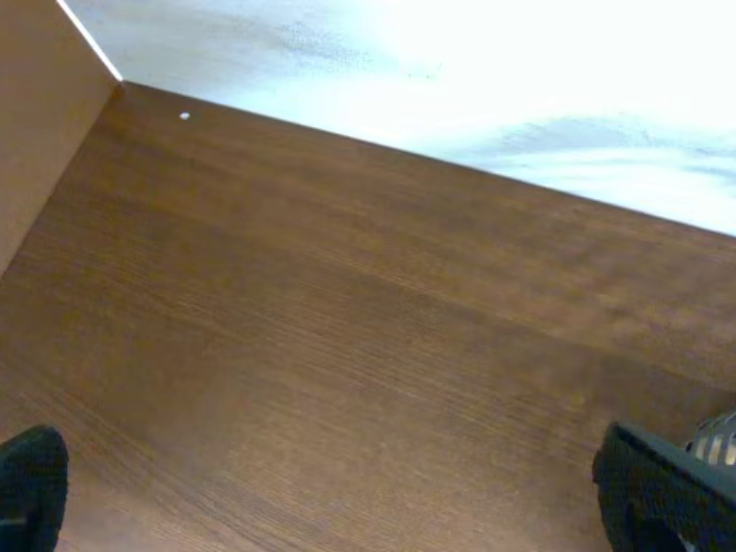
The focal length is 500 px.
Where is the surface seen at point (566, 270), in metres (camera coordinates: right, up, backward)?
(0.195, 0.005, -0.495)

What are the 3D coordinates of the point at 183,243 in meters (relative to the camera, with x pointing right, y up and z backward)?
(-0.204, 0.036, -0.543)

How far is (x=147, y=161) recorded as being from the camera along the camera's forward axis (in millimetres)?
584

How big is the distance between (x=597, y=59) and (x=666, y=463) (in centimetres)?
36.0

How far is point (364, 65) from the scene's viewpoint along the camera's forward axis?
0.454 metres

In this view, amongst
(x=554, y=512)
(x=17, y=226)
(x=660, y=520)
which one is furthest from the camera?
(x=17, y=226)

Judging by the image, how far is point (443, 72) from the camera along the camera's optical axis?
428mm

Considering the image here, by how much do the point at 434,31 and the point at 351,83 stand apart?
4.58 inches

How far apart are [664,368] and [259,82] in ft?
1.612

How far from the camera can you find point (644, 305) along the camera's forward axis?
1.564 feet

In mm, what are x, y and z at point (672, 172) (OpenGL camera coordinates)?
(266, 91, -441)

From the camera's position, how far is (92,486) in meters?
0.462

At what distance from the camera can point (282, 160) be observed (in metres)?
0.568

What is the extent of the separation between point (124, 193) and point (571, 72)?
0.482 meters

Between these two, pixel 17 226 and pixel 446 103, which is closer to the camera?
pixel 446 103

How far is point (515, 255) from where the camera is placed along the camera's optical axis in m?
0.505

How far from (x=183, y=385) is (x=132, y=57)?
1.284ft

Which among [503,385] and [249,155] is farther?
[249,155]

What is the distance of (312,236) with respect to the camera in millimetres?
532

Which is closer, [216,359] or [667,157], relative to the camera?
[667,157]

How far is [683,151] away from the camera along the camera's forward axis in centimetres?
41.4

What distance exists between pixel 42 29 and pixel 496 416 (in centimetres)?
60.5

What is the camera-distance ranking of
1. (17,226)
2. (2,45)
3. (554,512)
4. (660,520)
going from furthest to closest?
(17,226) → (2,45) → (554,512) → (660,520)
